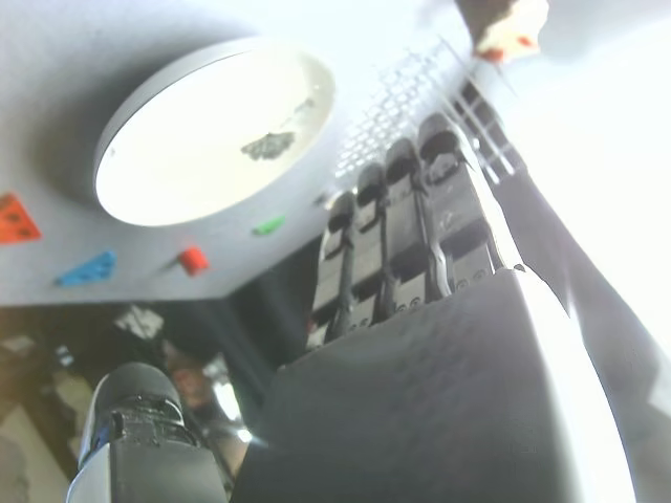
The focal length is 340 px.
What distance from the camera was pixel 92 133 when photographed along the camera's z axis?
20.0 cm

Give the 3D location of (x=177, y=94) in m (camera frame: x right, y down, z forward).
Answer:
(-0.112, -0.107, 0.213)

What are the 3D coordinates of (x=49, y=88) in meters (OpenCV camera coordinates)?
(-0.147, -0.085, 0.160)

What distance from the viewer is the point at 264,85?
25.3 centimetres

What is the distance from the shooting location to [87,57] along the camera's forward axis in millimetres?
158

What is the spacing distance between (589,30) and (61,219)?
1.677ft

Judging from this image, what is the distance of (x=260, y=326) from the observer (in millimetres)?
1034

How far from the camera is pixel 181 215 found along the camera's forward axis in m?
0.291

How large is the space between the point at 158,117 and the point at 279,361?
90.2cm

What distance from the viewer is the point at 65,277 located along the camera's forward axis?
0.319m

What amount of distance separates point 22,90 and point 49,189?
0.083 metres

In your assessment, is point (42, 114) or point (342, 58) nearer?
point (42, 114)

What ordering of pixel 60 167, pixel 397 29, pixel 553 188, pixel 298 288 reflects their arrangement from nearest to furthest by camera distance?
pixel 60 167, pixel 397 29, pixel 553 188, pixel 298 288

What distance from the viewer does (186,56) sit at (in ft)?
0.622

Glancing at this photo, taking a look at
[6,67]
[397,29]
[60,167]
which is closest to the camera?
[6,67]

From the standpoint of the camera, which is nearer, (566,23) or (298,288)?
(566,23)

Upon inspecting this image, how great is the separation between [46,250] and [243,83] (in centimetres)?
20.7

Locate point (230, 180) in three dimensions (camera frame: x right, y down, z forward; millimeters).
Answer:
(-122, -82, 329)

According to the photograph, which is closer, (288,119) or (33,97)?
(33,97)

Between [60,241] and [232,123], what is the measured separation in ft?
0.549

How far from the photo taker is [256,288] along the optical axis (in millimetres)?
1018

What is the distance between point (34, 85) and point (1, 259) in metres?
0.166

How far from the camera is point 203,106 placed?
236 millimetres
